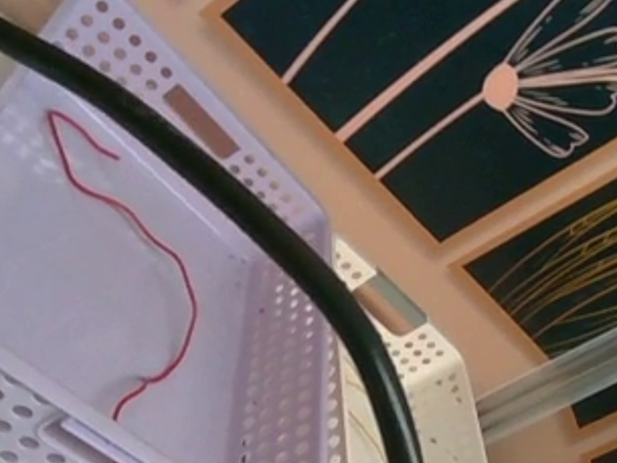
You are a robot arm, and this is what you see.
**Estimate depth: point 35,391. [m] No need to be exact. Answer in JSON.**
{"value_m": 0.32}

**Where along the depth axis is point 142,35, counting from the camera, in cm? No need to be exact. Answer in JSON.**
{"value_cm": 58}

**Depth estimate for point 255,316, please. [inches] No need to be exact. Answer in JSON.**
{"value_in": 25}

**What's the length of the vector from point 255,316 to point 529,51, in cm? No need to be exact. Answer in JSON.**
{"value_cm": 30}

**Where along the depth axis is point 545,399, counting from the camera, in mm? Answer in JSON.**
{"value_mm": 923}

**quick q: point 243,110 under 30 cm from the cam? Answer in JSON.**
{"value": false}

